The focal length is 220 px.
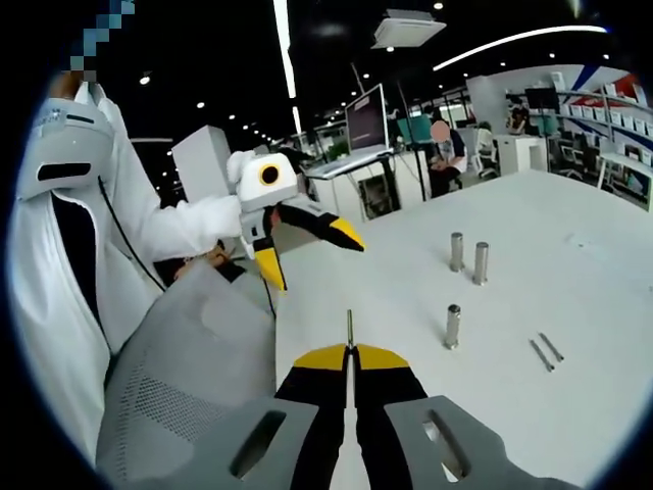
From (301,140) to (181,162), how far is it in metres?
2.946

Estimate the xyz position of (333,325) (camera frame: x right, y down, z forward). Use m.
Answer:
(-0.011, 0.113, 0.307)

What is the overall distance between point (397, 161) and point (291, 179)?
201.8 cm

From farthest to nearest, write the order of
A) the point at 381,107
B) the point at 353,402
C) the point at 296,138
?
the point at 296,138, the point at 381,107, the point at 353,402

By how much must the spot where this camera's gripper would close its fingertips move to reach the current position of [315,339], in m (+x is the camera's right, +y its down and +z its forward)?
(-0.040, 0.068, 0.165)

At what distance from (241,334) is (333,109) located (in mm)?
5685

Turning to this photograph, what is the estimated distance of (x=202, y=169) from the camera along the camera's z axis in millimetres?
3791

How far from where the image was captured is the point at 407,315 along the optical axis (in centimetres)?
28.1

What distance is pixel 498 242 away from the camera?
1.143 feet

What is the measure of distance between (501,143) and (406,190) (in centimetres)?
221.4

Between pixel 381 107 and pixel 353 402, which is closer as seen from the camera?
pixel 353 402

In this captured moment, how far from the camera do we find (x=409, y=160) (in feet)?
6.386

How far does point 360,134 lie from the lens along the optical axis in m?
0.808

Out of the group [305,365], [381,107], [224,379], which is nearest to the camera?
[305,365]

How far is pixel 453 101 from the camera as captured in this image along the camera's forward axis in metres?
4.059

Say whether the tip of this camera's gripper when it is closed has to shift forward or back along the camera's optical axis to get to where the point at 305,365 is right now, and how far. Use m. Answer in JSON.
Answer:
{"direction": "back", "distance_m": 0.042}

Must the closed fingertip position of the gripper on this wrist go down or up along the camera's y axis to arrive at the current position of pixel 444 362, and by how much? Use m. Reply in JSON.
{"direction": "down", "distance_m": 0.065}

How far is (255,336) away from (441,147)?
8.640 ft

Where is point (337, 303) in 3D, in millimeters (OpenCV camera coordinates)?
(-6, 90, 349)

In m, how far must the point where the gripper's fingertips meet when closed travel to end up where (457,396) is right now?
0.144

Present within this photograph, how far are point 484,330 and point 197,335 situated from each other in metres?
0.363

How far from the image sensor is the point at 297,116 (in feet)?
14.859

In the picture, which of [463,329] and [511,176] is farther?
[511,176]

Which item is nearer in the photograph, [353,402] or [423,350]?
[353,402]

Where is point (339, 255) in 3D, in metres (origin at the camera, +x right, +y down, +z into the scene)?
(-0.003, 0.015, 0.496)

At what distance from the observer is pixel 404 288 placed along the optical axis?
0.333m

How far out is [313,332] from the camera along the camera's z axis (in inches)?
11.99
